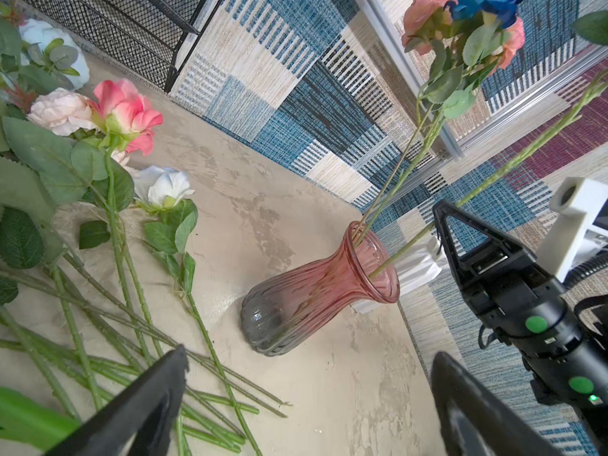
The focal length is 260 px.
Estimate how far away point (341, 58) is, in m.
0.569
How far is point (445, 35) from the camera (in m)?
0.336
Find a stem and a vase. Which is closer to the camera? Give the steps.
Stem: pixel (56, 271), depth ≈ 24.3 cm
Vase: pixel (296, 301), depth ≈ 33.3 cm
Depths: 24.3 < 33.3
Answer: stem
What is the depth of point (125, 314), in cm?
28.1
